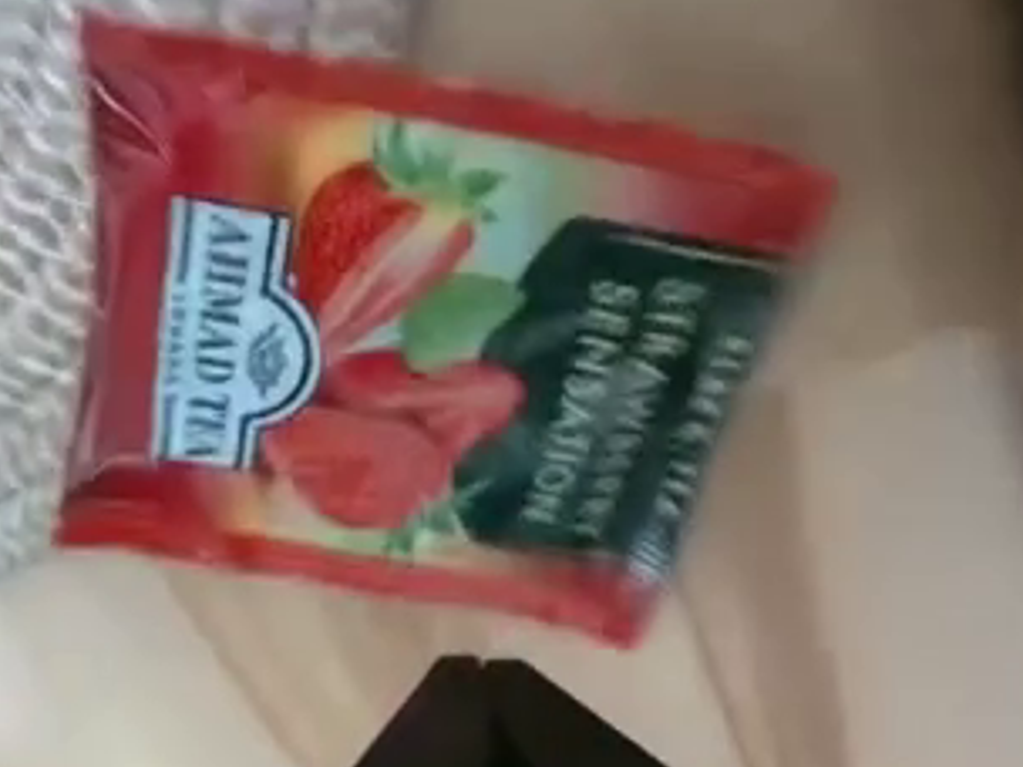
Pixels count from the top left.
Width-wise, the red strawberry tea sachet comes in at 0.071 metres.
The red strawberry tea sachet lies at roughly 0.113 metres from the camera.
